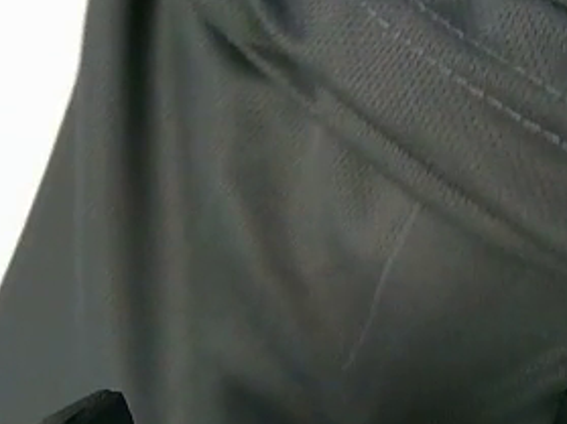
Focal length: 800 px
The depth of point 444,212 is 0.142 m.
Point 500,47 and point 305,358 are 0.078 m apart.
As the crow flies, point 293,293 to point 57,61 is 0.096 m.
